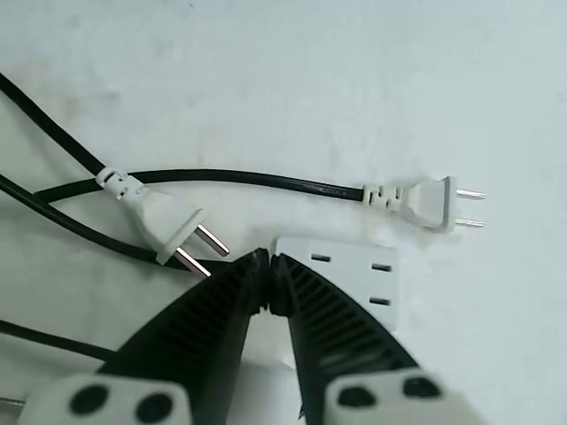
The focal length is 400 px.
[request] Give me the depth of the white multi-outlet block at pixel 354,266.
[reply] 0.147 meters
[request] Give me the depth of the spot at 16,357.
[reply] 0.138 meters
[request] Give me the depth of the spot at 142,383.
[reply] 0.075 meters
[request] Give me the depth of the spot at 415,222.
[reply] 0.175 meters
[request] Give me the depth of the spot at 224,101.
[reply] 0.177 meters
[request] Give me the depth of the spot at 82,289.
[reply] 0.147 meters
